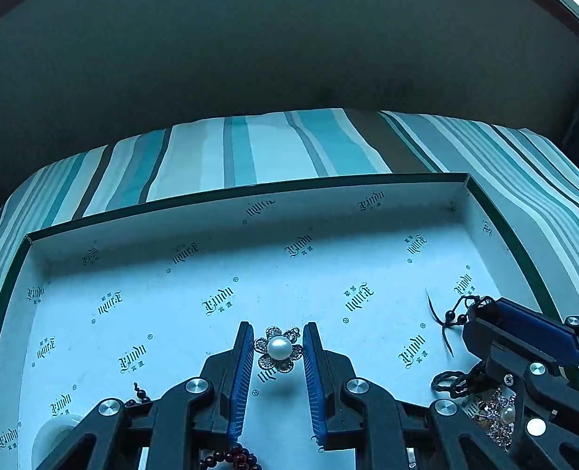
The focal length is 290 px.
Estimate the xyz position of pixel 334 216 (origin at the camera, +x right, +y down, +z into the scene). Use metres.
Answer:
(0.030, -0.013, 0.187)

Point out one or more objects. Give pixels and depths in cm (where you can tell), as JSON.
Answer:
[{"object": "white bangle", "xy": [54, 431]}, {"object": "white-lined tray", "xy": [232, 202], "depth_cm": 16.9}, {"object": "pearl flower brooch", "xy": [279, 350], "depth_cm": 11.6}]

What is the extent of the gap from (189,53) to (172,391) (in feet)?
1.83

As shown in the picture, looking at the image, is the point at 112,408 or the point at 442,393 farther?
the point at 442,393

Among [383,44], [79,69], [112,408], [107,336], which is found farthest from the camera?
[383,44]

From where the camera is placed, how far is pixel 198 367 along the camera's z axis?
0.13 meters

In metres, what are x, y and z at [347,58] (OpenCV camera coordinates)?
(0.121, -0.367, 0.505)

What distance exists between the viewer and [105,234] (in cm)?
16.4

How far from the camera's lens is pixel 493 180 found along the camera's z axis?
0.27 m

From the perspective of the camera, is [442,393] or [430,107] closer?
[442,393]

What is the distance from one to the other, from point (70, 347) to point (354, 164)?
265mm

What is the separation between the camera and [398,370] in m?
0.13

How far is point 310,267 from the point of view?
0.554ft

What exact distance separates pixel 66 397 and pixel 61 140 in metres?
0.62

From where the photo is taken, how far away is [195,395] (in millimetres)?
70

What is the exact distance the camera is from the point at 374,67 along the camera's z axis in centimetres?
52.6

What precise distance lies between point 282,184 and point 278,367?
10.2 cm

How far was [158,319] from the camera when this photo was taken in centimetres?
14.6
